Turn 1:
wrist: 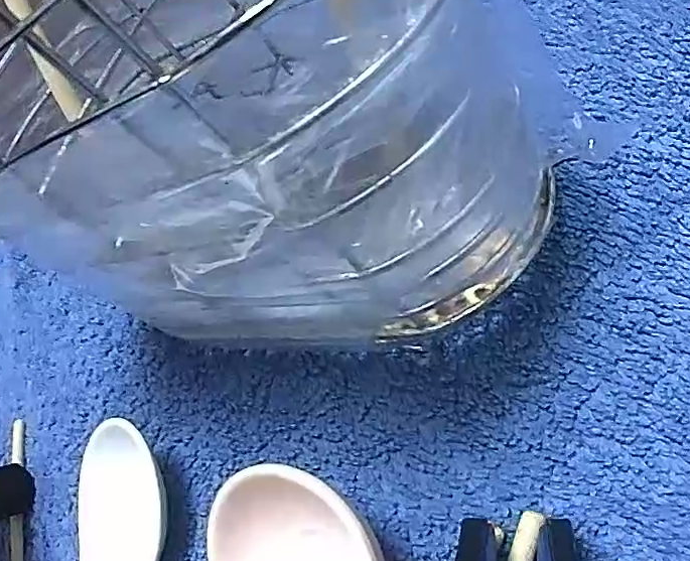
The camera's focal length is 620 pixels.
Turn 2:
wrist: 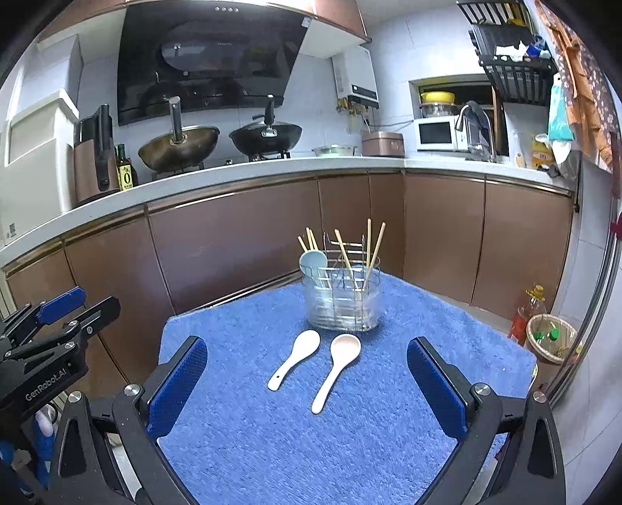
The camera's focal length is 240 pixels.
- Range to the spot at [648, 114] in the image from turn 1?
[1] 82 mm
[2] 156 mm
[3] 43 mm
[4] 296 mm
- 2
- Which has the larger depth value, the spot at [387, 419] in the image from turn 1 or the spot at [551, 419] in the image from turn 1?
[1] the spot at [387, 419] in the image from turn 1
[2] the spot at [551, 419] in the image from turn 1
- 1
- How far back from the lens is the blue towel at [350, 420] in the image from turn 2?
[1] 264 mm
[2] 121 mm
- 1
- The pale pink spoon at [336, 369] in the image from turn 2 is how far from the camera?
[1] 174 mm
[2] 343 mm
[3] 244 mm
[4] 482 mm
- 2
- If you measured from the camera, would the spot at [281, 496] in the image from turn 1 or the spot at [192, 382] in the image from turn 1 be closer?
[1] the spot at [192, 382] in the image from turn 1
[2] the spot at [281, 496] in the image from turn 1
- 2
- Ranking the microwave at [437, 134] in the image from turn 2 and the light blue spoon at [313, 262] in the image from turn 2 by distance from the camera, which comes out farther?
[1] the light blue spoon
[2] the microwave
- 2
